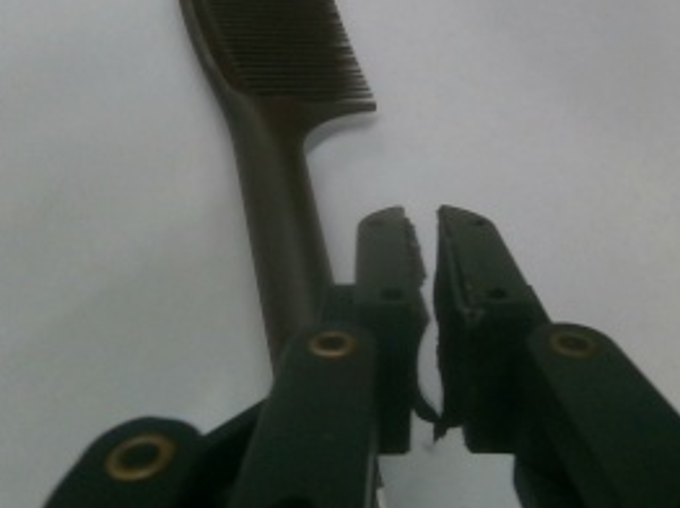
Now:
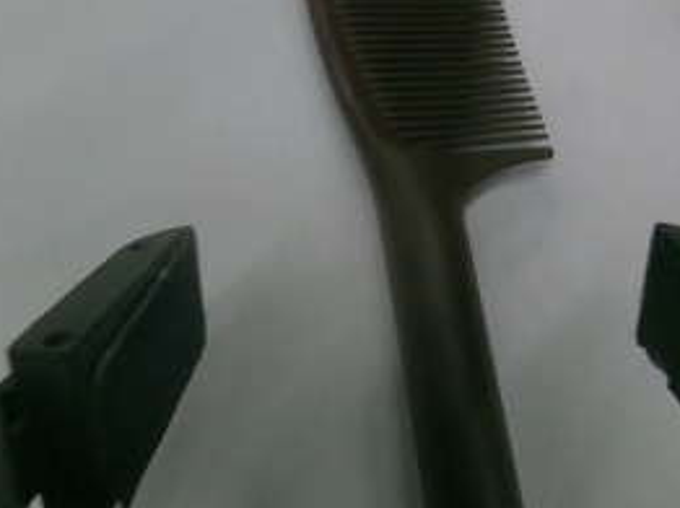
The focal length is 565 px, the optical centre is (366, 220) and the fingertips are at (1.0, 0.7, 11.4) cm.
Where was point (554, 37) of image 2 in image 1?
[380, 31]
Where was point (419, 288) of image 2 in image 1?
[266, 200]
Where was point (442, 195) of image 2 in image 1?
[285, 133]
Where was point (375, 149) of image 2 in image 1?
[230, 97]
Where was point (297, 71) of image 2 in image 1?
[171, 51]
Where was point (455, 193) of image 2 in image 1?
[296, 131]
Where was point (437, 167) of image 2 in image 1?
[281, 112]
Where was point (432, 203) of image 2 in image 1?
[276, 135]
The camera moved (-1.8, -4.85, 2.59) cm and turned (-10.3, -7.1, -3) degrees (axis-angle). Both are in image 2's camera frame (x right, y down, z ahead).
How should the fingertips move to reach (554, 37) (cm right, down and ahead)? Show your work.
Same point in image 1: (380, 31)
Lens distortion: small
With the camera's turn undone = (380, 31) rotated by (10.3, 7.1, 3) degrees = (469, -91)
Shift in y = -91 - 37 = -128 px
Pixels from centre = -91 - 220 = -311 px
Depth = (focal length · move down - pixels from centre · move ahead) / shift = (565 · (-4.85) - (-311) · 2.59) / (-128) = (-2740.25 - (-805.49)) / (-128) = -1934.76 / (-128) = 15.1 cm
Right of the camera = (x - centre x) · depth / focal length = (554 - 366) · 15.1 / 565 = 5.0 cm
Down from the camera = (y - centre y) · depth / focal length = (37 - 220) · 15.1 / 565 = -4.9 cm
Offset = (right, down, depth) - fingertips = (5.0, -4.9, 15.1) - (1.0, 0.7, 11.4) = (4.0, -5.6, 3.7) cm
Would closing now pinch that exact spot? no
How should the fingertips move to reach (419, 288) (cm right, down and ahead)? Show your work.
Same point in image 1: (266, 200)
Lens distortion: small
With the camera's turn undone = (266, 200) rotated by (10.3, 7.1, 3) degrees = (340, 94)
Shift in y = 94 - 288 = -194 px
Pixels from centre = 94 - 220 = -126 px
Depth = (focal length · move down - pixels from centre · move ahead) / shift = (565 · (-4.85) - (-126) · 2.59) / (-194) = (-2740.25 - (-326.34)) / (-194) = -2413.91 / (-194) = 12.4 cm
Right of the camera = (x - centre x) · depth / focal length = (419 - 366) · 12.4 / 565 = 1.2 cm
Down from the camera = (y - centre y) · depth / focal length = (288 - 220) · 12.4 / 565 = 1.5 cm
Offset = (right, down, depth) - fingertips = (1.2, 1.5, 12.4) - (1.0, 0.7, 11.4) = (0.2, 0.8, 1.0) cm
Would closing now pinch that exact spot? maybe
